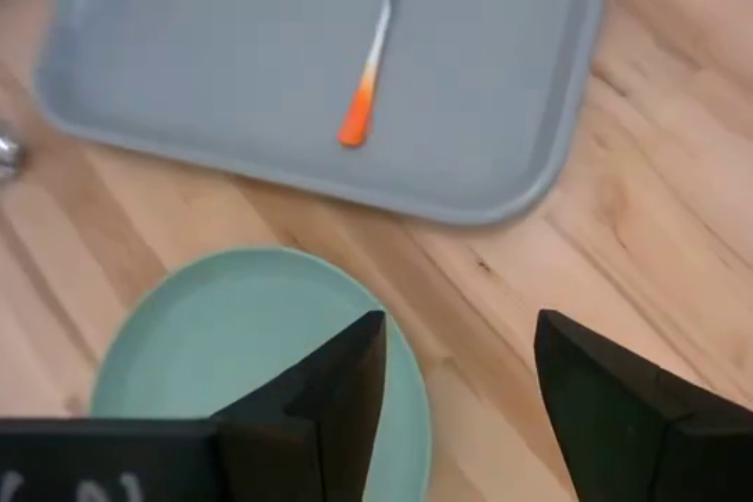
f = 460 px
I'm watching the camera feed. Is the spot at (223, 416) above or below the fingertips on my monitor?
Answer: Below
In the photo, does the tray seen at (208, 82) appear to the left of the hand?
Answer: Yes
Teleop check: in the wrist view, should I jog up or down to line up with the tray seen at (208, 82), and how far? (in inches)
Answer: Up by 2.3 inches
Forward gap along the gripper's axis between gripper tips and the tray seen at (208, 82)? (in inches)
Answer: 12.4 inches
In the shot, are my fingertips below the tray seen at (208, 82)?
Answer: Yes
